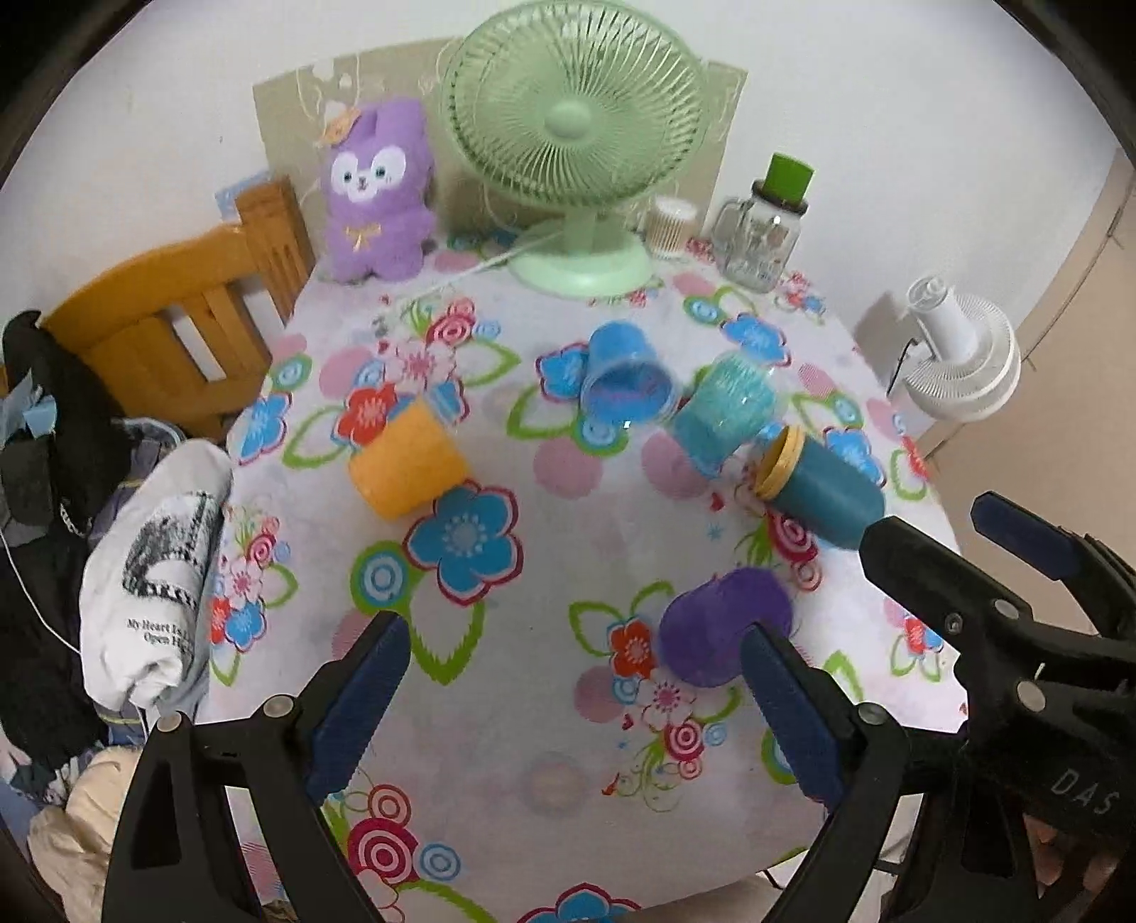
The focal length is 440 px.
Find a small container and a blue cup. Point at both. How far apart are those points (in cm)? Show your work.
Small container: pixel (767, 232), depth ≈ 41.5 cm
Blue cup: pixel (629, 385), depth ≈ 37.9 cm
Difference across the image ≈ 28.3 cm
Depth difference = 41.5 - 37.9 = 3.6 cm
Straight-line distance = √(difference across the image² + depth difference²) = √(28.3² + 3.6²) = 28.5 cm
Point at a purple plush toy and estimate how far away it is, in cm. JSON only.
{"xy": [376, 171], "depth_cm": 33.6}
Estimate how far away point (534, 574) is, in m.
0.297
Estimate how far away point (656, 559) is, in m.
0.309
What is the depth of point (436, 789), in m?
0.220
